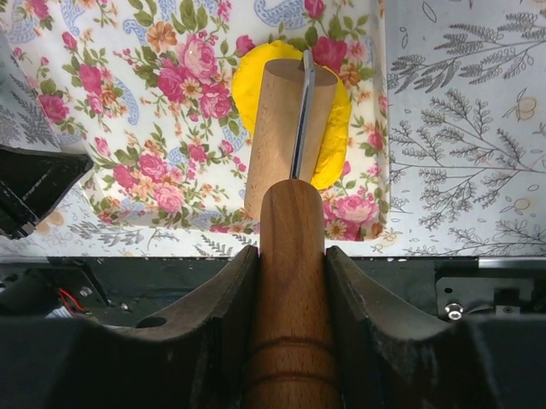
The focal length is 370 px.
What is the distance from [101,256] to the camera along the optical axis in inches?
17.99

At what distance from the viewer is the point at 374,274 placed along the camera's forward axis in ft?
1.029

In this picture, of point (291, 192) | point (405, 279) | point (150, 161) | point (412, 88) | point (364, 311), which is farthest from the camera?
point (150, 161)

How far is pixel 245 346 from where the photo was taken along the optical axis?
0.089 m

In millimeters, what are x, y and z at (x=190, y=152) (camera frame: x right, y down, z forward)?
(-69, -44, 317)

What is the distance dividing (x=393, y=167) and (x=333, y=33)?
0.329 feet

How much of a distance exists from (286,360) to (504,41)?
8.30 inches

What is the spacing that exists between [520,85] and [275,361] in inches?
8.41

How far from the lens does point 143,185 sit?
36.0 cm

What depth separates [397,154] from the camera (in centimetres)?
25.7

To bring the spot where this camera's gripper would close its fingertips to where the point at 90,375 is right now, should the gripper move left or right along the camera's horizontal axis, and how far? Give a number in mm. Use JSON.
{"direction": "left", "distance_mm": 24}

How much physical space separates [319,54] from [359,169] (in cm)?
8.6

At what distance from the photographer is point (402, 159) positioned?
10.13 inches

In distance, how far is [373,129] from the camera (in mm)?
251

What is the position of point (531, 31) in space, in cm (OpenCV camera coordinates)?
(14.1, -9.5, 19.2)

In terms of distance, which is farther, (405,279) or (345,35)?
(405,279)

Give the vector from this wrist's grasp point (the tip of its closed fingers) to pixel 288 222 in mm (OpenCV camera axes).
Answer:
(-2, -13, -13)

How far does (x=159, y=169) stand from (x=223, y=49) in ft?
0.434

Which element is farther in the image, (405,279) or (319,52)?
(405,279)

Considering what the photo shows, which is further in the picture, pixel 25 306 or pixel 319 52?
pixel 25 306

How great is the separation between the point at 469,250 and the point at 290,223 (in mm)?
203

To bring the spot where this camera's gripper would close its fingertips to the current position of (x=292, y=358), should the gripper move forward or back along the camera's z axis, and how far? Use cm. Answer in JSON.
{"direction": "back", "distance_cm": 5.3}

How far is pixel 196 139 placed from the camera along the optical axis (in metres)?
0.308

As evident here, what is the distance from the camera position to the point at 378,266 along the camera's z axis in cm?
31.2

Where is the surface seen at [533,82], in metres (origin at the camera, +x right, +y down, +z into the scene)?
(0.151, -0.071, 0.204)

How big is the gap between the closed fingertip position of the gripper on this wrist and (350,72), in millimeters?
143

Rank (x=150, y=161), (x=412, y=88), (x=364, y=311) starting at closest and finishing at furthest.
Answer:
(x=364, y=311) → (x=412, y=88) → (x=150, y=161)
